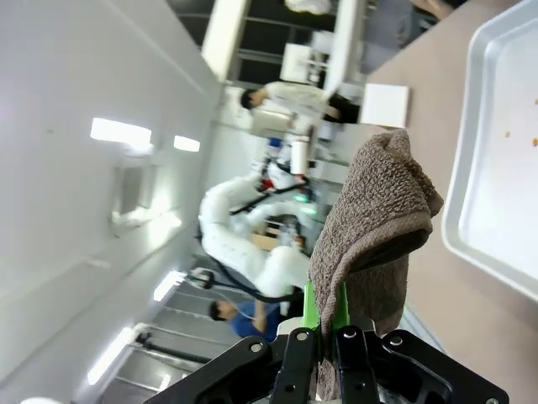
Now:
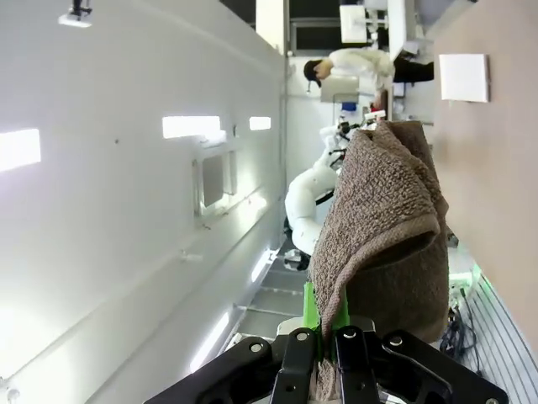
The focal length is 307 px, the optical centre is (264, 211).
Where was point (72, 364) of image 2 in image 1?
out of view
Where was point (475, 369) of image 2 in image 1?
hidden
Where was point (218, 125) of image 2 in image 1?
[149, 138]
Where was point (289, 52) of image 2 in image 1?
[228, 81]
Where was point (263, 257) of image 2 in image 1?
[170, 276]
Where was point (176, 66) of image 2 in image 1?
[119, 69]
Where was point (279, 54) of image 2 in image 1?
[218, 81]
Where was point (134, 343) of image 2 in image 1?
[34, 342]
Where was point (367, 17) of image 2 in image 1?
[312, 59]
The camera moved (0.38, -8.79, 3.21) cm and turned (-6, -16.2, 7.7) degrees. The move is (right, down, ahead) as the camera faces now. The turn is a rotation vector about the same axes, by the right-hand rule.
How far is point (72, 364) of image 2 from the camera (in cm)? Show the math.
Match in image 1: out of view, so can't triangulate
Depth by eye: about 151.0 cm
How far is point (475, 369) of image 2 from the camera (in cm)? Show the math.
Match in image 1: hidden, so can't triangulate
Depth by eye: about 65.1 cm
